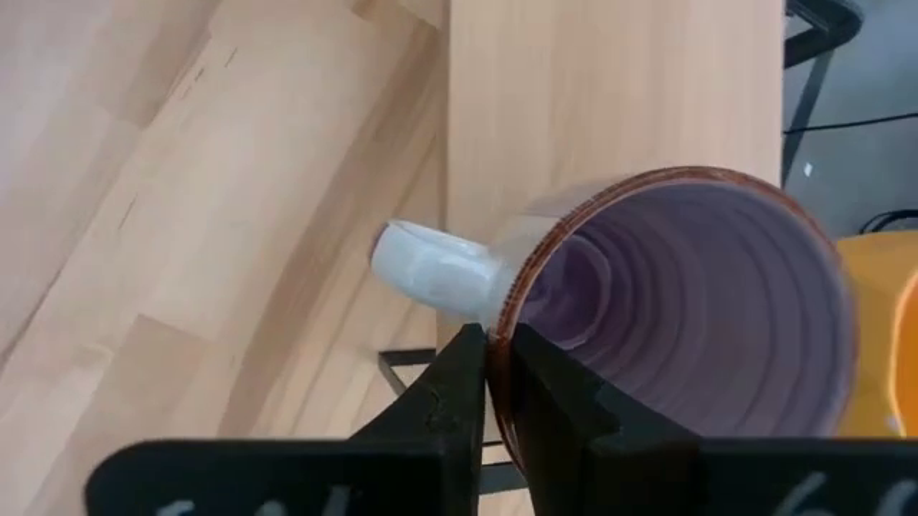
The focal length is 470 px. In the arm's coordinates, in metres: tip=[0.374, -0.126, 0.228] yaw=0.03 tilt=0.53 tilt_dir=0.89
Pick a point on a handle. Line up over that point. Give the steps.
Handle: at (431, 274)
Where the gripper would land: (353, 298)
Error right in the picture ≈ -0.012 m (as if seen from straight overhead; perspective puts the point's pixel right of the landing spot)
Error up in the picture ≈ 0.015 m
Picture right, in the arm's axes = (cos(yaw), sin(yaw)) = (cos(0.03), sin(0.03)) = (1.000, 0.030)
Picture up, in the arm's axes = (-sin(yaw), cos(yaw)) = (-0.030, 1.000)
Move = error right · picture right + error up · picture up = -0.012 · (1.000, 0.030) + 0.015 · (-0.030, 1.000) = (-0.012, 0.015) m
New position = tip + move = (0.374, -0.126) + (-0.012, 0.015) = (0.362, -0.111) m
Length of the move = √((-0.012)² + 0.015²) = 0.019 m
Already lined up (within 0.02 m)? 0.019 < 0.02, so yes
